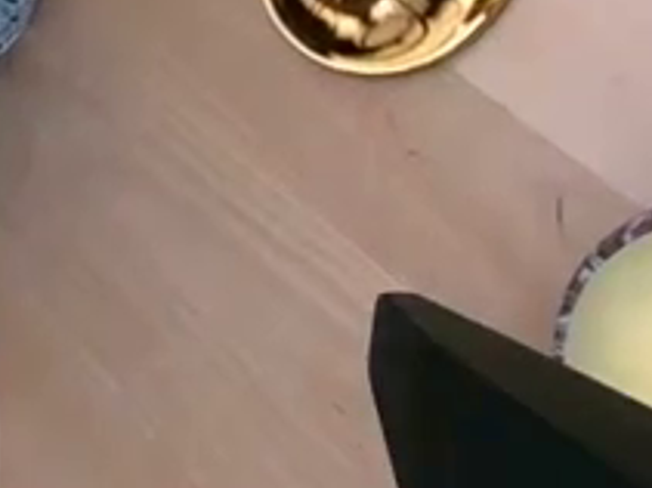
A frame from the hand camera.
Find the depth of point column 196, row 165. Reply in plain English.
Around 28.0 centimetres.
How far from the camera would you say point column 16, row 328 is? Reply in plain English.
It's 30.6 centimetres away.
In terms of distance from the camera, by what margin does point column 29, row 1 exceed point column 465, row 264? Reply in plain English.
It's 4.0 centimetres deeper.
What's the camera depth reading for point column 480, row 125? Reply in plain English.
I'd estimate 25.0 centimetres.
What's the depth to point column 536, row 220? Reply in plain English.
It's roughly 24.6 centimetres from the lens.
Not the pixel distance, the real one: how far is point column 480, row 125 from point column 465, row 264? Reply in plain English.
Around 3.3 centimetres, point to point.
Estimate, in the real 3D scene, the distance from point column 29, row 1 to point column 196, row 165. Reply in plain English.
About 7.6 centimetres, straight-line.
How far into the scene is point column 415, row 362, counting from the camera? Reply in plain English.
Looks like 10.0 centimetres.
